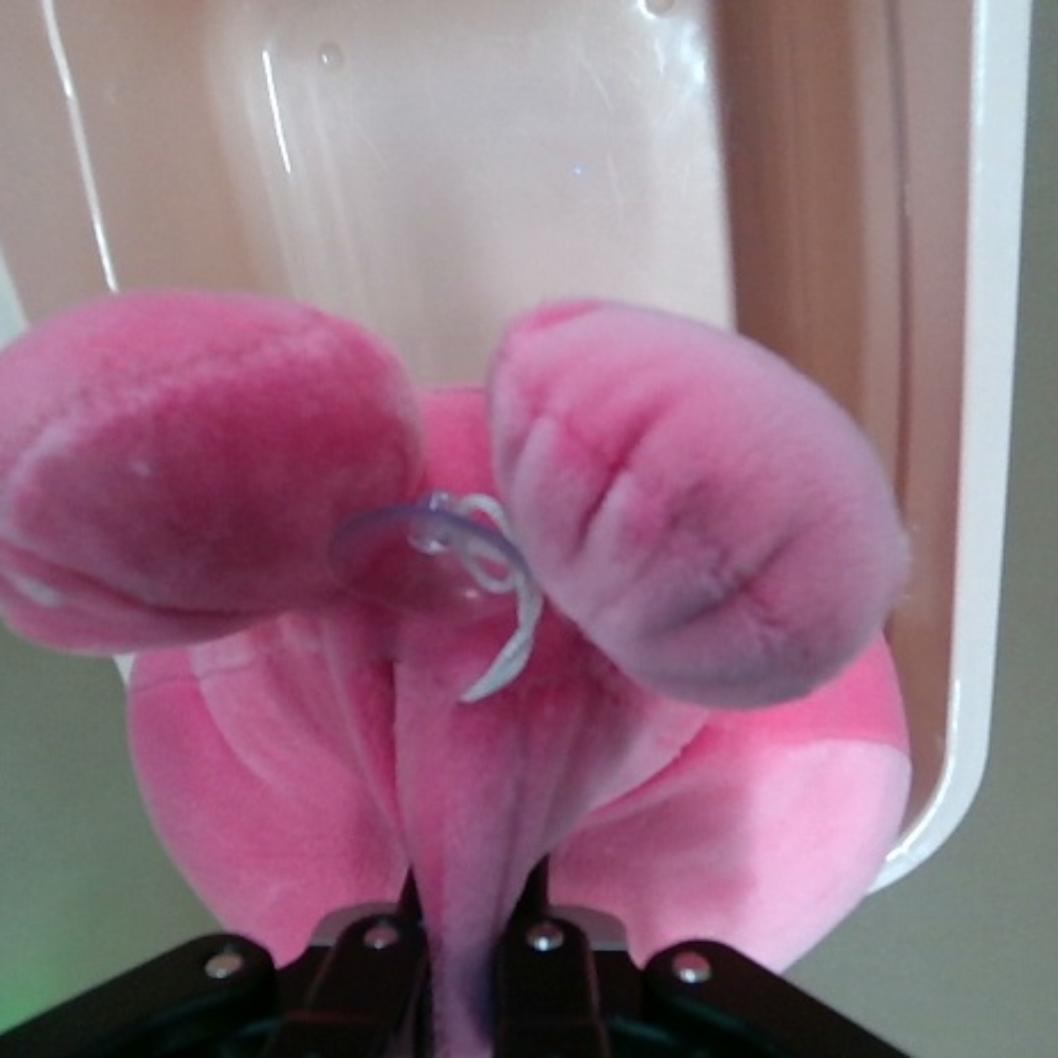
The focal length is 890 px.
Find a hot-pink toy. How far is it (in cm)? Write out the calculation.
Pixel: (556, 611)
Opposite edges: (159, 832), (788, 365)
Span in pixels = sqrt((788 - 159)**2 + (832 - 365)**2) = 783 px
Real span ~ 14.0 cm
Distance = focal length * real span / span in pixels = 890 * 14.0 / 783 = 15.9 cm
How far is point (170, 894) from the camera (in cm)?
47.1
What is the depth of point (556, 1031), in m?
0.093
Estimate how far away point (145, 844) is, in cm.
45.6
